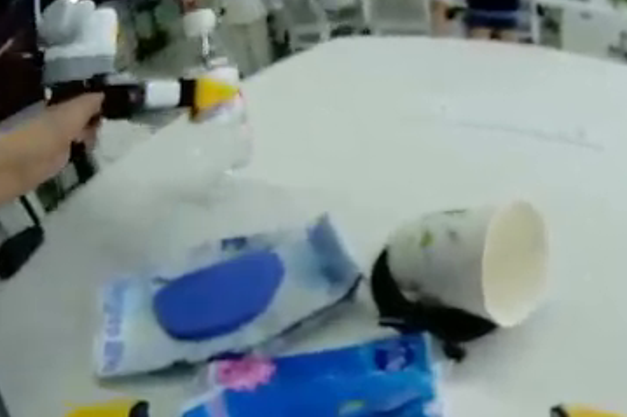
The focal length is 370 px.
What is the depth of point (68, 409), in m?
0.207
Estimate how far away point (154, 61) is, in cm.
402.9
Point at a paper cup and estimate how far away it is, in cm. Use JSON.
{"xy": [472, 266], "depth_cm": 17.2}
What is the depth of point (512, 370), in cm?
19.4
